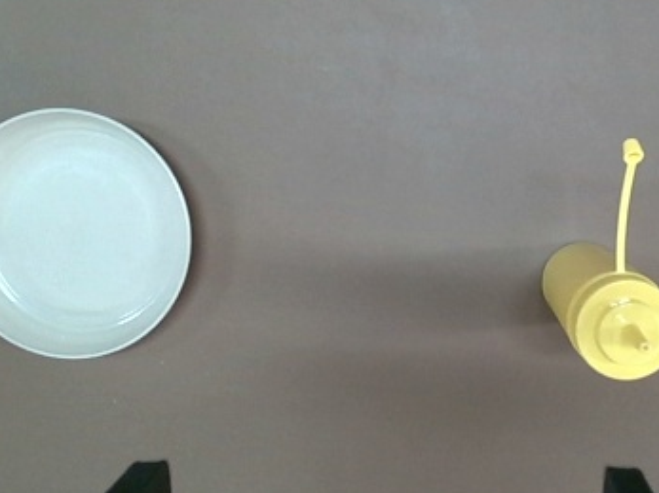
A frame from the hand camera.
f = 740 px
In this image, is point column 23, row 438 over 400 millimeters away from the camera?
A: Yes B: No
Answer: A
What is the distance between the camera and point column 451, row 6?
A: 561 millimeters B: 384 millimeters
Answer: A
Give me the depth of point column 40, row 82.
A: 190 millimeters B: 1132 millimeters C: 344 millimeters D: 624 millimeters
Answer: D
Give me the depth of point column 247, row 10.
A: 880 millimeters B: 588 millimeters C: 1319 millimeters D: 1975 millimeters
Answer: B
depth from camera for point column 171, row 437
A: 995 millimeters B: 423 millimeters C: 648 millimeters D: 275 millimeters
Answer: C
Need depth of point column 240, row 423 from the camera.
A: 637 millimeters B: 363 millimeters
Answer: A
